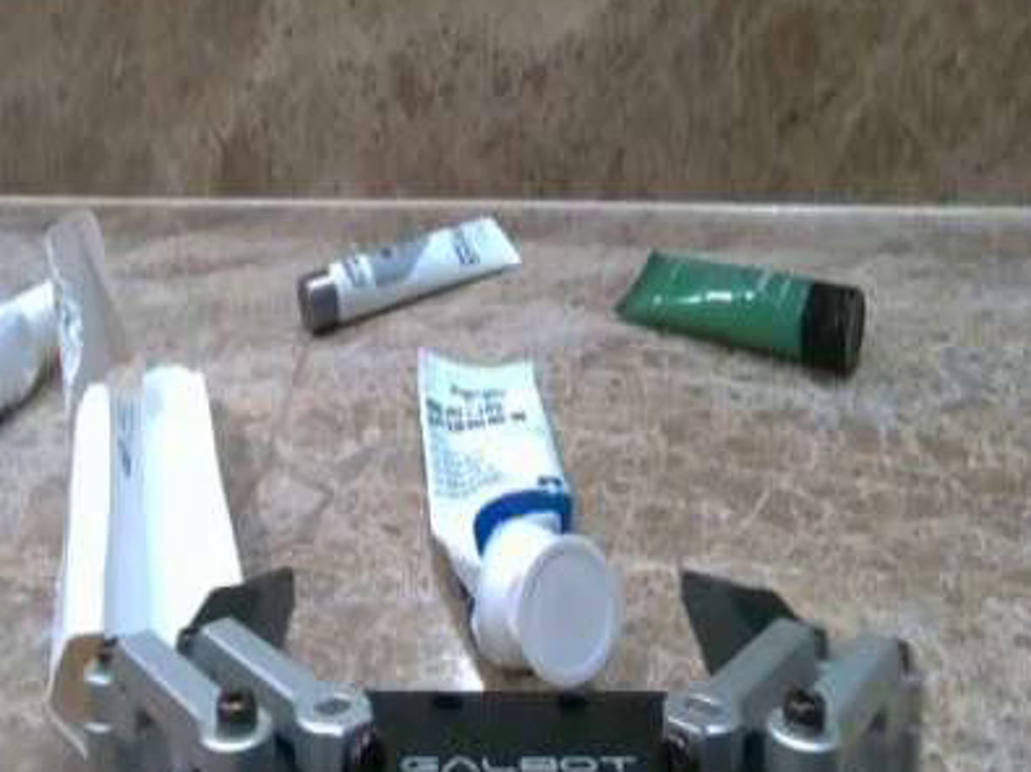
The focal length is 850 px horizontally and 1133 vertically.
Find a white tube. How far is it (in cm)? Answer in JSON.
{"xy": [538, 580], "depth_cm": 21.8}
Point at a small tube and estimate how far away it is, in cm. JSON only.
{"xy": [361, 285], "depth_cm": 41.0}
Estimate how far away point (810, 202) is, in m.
0.456
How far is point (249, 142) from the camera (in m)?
0.557
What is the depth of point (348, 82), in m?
0.524
